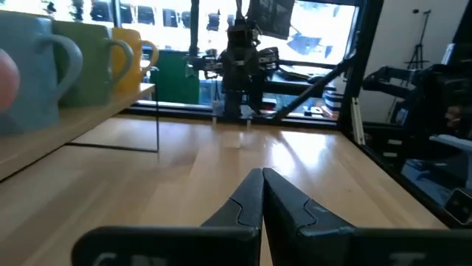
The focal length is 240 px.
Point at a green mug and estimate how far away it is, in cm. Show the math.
Location: (89, 93)
Edges: (91, 24), (97, 105)
Apparent span = sqrt((97 - 91)^2 + (105 - 24)^2) = 81 px
Physical span: about 9.5 cm
Depth = focal length * physical span / apparent span = 240 * 9.5 / 81 = 28.1 cm
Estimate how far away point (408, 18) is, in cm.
311.2
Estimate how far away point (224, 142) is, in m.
0.615
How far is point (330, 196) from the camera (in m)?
0.425
